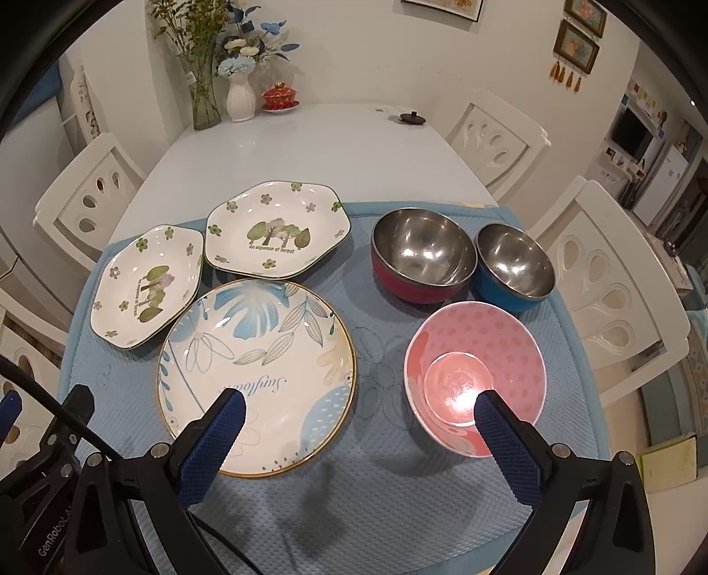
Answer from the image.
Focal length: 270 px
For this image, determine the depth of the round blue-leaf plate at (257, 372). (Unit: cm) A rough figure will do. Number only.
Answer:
25
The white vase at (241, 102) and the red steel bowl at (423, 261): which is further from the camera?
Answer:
white vase
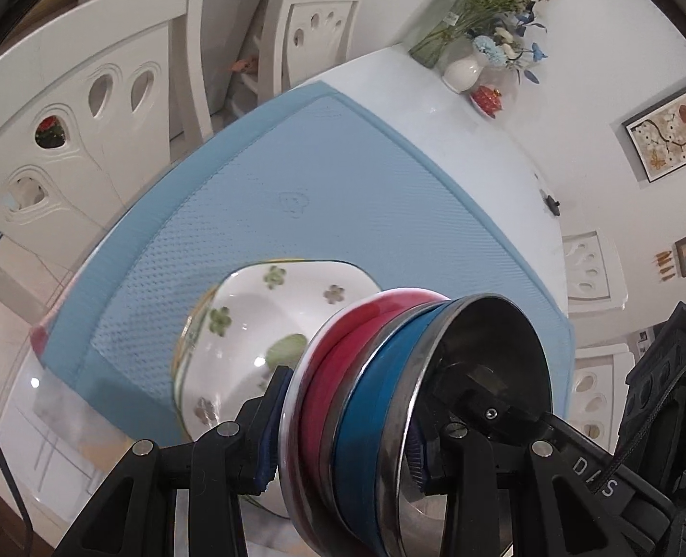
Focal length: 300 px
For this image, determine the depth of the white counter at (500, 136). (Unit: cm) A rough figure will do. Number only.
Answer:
76
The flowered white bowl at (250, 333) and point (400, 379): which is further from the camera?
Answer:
flowered white bowl at (250, 333)
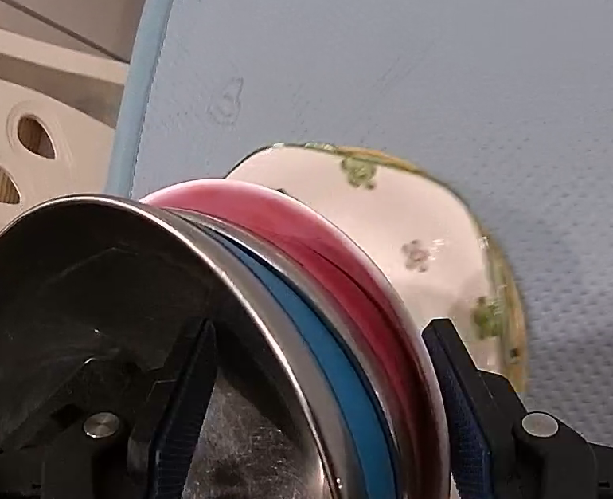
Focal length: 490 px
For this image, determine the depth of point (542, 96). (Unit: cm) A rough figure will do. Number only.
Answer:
21
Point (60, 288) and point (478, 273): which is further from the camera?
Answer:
point (478, 273)
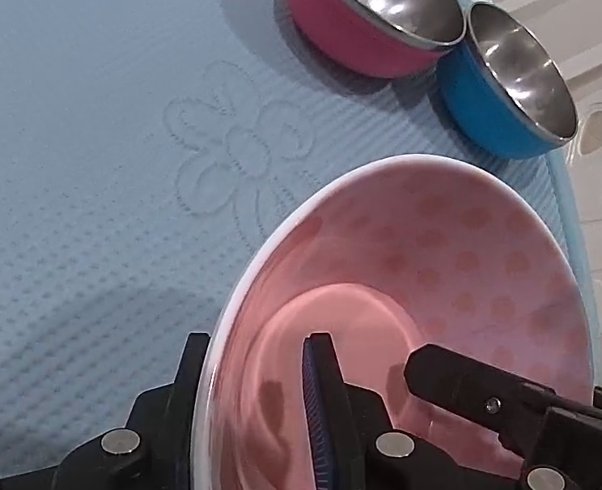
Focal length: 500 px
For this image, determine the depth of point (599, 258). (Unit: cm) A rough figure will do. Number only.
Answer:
44
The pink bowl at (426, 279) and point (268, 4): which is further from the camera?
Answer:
point (268, 4)
